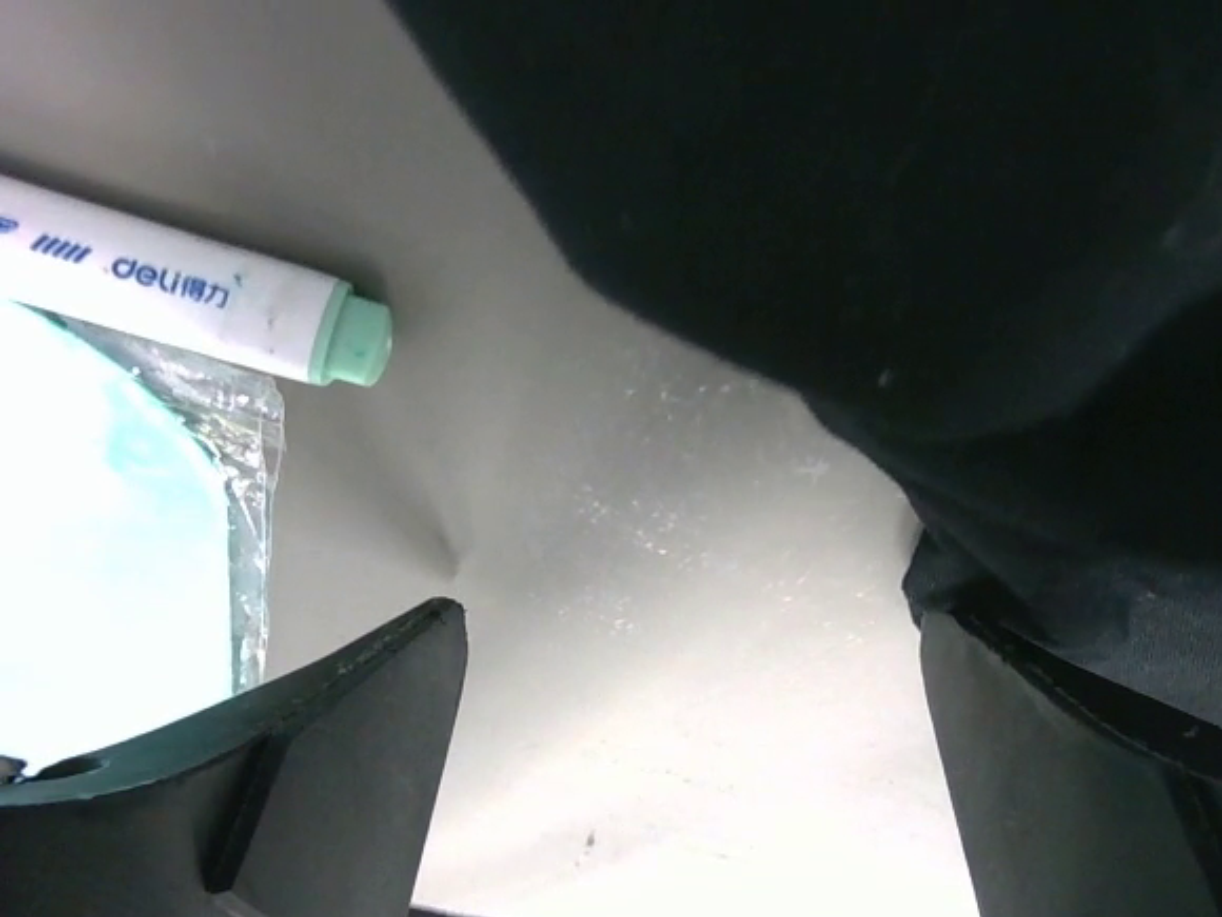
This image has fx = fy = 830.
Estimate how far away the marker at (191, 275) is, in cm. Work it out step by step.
Actual size ≈ 1.3 cm
Opposite edges: (171, 345), (203, 238)
Size in pixels = √((203 − 171)² + (345 − 238)²) = 112 px
Distance = focal length × actual size ÷ size in pixels = 830 × 1.3 ÷ 112 = 9.6 cm
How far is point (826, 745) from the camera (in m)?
0.200
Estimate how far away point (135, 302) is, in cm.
9.4
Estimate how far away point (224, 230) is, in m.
0.096
